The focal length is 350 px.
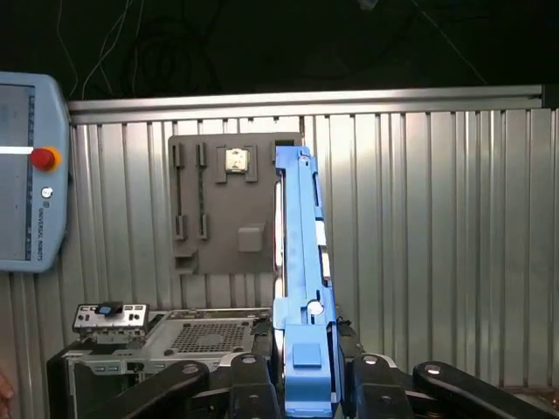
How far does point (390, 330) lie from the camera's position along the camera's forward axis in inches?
22.06

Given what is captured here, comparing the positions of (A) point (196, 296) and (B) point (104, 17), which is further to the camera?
(B) point (104, 17)

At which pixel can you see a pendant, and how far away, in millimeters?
(31,175), 510 millimeters

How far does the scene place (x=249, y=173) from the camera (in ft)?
1.737

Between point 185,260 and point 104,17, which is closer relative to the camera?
point 185,260

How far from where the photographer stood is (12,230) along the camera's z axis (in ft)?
1.699

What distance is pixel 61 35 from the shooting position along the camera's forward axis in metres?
1.372

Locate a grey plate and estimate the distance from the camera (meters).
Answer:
(232, 205), 0.541 meters

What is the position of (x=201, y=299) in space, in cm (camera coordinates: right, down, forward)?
(-12.6, 14.0, 55.8)

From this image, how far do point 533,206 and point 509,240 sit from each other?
66 millimetres

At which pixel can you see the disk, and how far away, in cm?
(299, 227), 17.8 cm

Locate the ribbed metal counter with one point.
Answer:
(438, 218)

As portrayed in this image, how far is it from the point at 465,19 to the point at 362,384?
163.5 centimetres

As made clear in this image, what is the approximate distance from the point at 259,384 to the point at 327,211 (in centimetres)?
45.8

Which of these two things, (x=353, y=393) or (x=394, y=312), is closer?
(x=353, y=393)

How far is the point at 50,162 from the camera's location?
0.496 meters

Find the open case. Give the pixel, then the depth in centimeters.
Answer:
(175, 349), 40.9 centimeters

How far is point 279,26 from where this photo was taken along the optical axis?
4.371ft

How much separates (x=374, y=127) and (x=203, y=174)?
0.911ft

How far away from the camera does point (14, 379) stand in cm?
56.5

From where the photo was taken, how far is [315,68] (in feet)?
4.417

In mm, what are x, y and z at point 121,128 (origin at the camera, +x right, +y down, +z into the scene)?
(-248, -134, 541)
